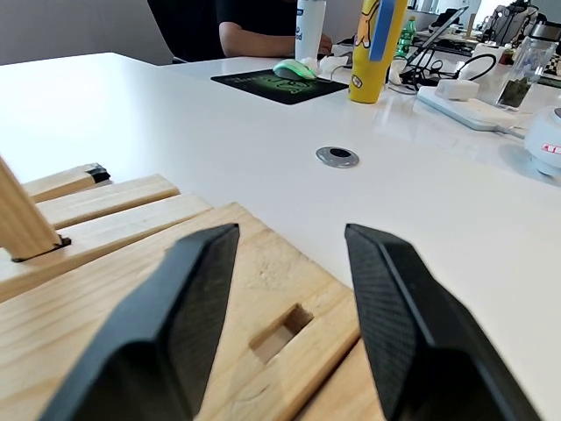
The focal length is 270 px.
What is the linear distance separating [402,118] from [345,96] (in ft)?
0.52

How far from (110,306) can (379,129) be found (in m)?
0.46

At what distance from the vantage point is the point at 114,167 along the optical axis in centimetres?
28.8

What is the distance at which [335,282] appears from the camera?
163 mm

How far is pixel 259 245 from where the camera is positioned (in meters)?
0.18

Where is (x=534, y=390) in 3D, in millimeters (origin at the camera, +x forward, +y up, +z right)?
(144, -93, 139)

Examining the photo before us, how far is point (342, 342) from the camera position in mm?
135

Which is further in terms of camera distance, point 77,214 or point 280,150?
point 280,150

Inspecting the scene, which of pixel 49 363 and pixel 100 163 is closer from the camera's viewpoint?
pixel 49 363

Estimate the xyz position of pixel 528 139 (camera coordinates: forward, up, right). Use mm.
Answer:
(390, 123, 360)

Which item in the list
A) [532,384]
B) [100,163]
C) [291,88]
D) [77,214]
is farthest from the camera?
[291,88]

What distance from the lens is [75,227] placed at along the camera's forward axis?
186mm

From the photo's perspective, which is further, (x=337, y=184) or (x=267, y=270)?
(x=337, y=184)

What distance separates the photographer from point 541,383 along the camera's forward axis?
14.8 centimetres

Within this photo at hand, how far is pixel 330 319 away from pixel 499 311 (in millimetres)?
131

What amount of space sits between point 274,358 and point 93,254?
0.13m

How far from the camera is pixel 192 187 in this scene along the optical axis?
27.3 cm

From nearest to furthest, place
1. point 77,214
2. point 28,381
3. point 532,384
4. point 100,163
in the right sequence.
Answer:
point 28,381 → point 532,384 → point 77,214 → point 100,163

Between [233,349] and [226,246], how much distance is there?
0.07m

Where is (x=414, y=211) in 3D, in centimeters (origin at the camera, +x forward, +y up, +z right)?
(27.2, 1.1, 13.2)

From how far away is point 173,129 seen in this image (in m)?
0.38

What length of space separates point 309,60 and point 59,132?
676 millimetres

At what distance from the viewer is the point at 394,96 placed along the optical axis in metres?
0.65
